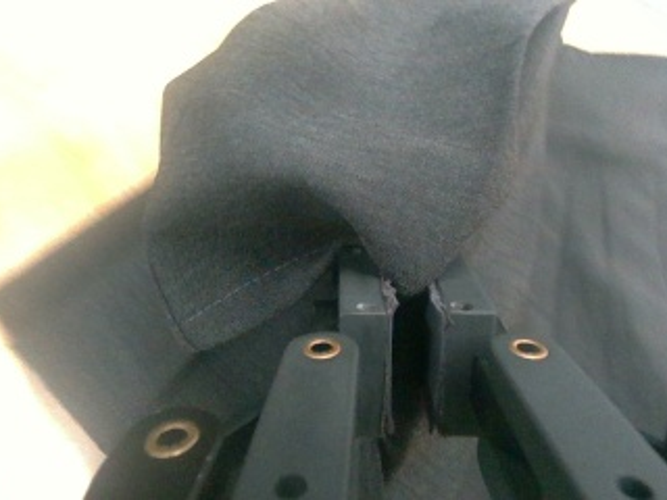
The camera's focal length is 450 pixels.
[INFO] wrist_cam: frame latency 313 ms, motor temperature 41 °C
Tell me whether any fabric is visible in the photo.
Yes, there is fabric in view.
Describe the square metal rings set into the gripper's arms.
The metal rings on the gripper's arms are round, not square.
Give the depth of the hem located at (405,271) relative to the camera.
Around 0.092 metres.
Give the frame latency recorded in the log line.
313 ms
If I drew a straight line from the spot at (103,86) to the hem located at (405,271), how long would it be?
Around 0.315 metres.
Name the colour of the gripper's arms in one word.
Black
